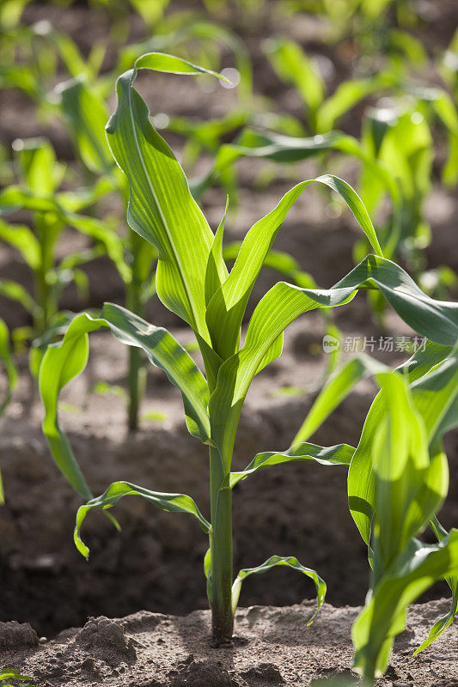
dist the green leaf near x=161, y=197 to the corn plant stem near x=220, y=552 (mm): 241
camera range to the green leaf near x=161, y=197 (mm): 738
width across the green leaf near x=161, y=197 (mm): 40
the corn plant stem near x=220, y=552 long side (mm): 132
